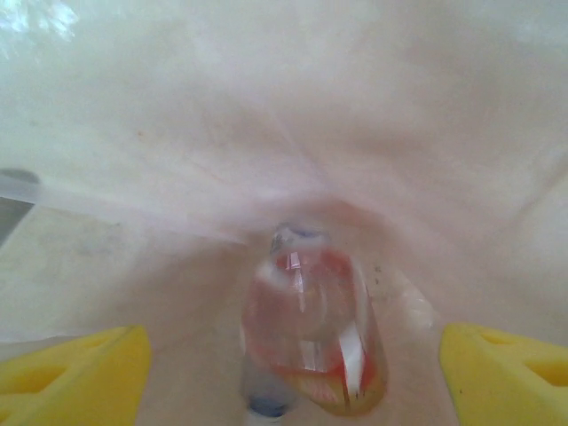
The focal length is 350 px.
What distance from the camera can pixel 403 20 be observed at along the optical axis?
161mm

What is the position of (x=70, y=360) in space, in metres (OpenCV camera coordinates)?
(-0.045, 0.031, 0.071)

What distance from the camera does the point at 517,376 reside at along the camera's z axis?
64 millimetres

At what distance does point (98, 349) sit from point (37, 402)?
0.018 m

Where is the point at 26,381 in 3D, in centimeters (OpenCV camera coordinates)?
(-5.4, 3.4, 7.0)

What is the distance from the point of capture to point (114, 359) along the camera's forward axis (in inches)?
3.06

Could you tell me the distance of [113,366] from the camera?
0.077 m

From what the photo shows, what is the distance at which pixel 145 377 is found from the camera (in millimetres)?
92

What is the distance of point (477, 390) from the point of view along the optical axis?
0.077 m

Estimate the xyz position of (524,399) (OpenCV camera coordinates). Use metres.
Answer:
(0.043, 0.034, 0.062)

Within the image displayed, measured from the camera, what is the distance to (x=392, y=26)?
162 mm

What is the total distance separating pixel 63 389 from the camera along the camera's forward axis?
0.062m

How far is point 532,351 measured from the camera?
7.2 centimetres
